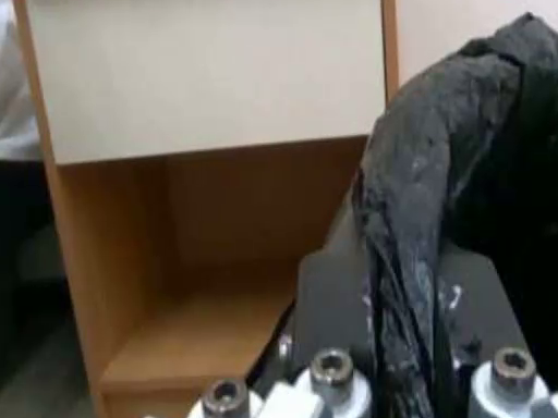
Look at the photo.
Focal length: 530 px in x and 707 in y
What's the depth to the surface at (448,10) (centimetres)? Measured from the camera, the surface at (448,10) is 79.9 centimetres away.
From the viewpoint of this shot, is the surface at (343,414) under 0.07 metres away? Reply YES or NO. NO
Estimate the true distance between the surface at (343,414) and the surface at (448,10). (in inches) Straight-line distance, the surface at (343,414) to the surface at (448,10): 31.2 inches.
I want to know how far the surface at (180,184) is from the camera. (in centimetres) In this image, the depth of the surface at (180,184) is roughly 91.0 centimetres.
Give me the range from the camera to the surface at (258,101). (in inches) In this image, the depth of the surface at (258,101) is roughly 21.9 inches.
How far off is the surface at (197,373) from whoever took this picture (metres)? The estimated depth of the surface at (197,373) from the camera is 0.651 metres.
